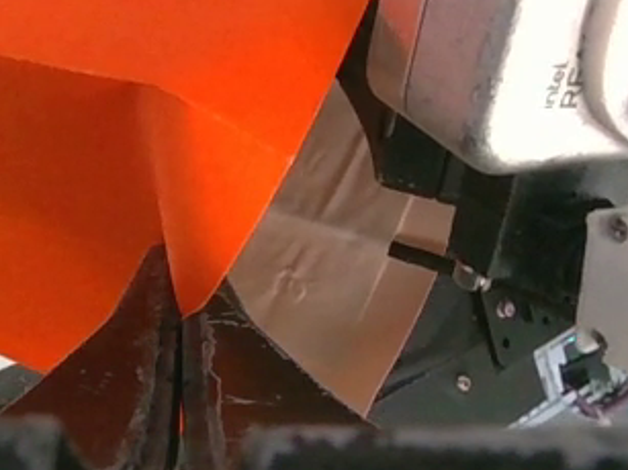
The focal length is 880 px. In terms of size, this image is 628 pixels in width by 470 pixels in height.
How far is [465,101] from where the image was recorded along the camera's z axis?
10.2cm

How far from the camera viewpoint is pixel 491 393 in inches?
22.06

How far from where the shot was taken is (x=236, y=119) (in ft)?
0.335

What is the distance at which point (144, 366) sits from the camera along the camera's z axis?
92 mm

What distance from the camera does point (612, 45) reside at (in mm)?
99

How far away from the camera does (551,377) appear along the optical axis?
59.7 cm

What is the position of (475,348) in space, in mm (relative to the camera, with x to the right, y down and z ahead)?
(95, 67, 554)

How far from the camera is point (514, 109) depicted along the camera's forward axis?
10.1 cm

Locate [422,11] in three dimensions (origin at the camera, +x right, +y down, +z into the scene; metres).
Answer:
(0.013, -0.027, 0.107)

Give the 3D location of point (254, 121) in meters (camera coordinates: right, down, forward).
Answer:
(-0.007, -0.013, 0.102)

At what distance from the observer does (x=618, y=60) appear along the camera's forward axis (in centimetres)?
10.1

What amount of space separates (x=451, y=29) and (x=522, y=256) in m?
0.029

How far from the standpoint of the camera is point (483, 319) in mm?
559
